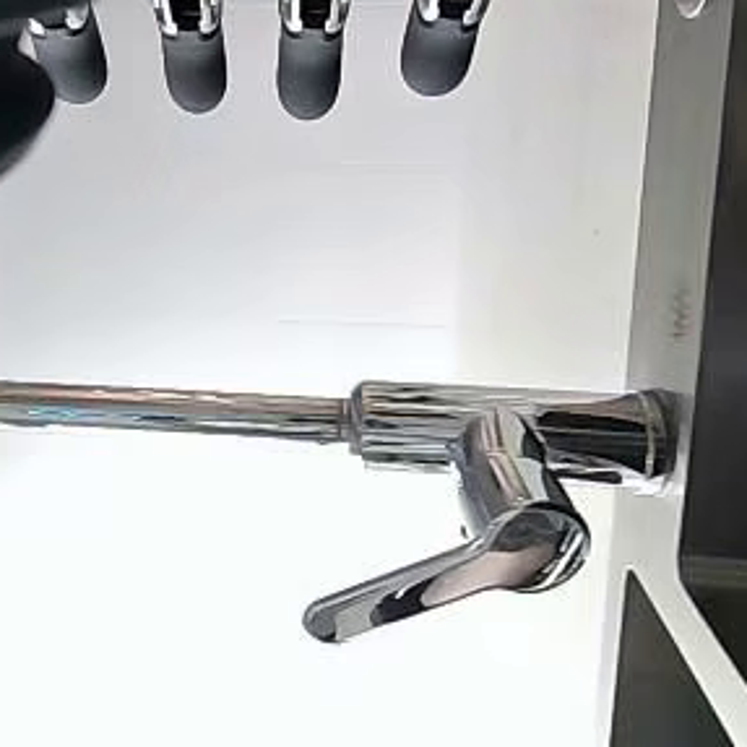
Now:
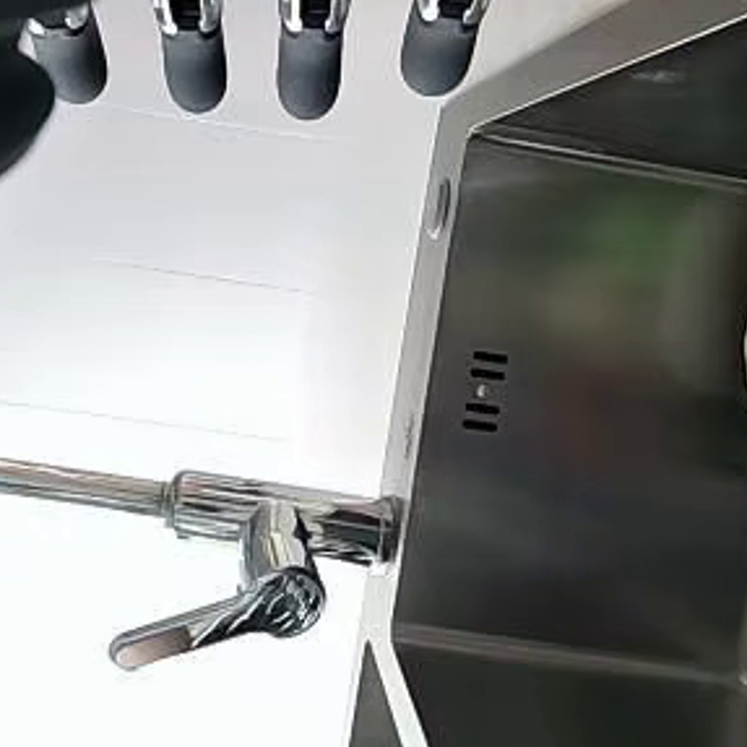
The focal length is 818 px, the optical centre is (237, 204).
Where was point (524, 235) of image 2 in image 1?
out of view
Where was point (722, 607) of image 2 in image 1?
out of view
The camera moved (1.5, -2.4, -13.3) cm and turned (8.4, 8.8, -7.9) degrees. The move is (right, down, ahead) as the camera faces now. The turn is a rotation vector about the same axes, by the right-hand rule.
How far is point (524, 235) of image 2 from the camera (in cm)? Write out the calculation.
Match in image 1: out of view, so can't triangulate
Estimated depth ~ 44.9 cm
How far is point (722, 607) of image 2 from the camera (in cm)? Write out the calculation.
Match in image 1: out of view, so can't triangulate
Estimated depth ~ 45.2 cm
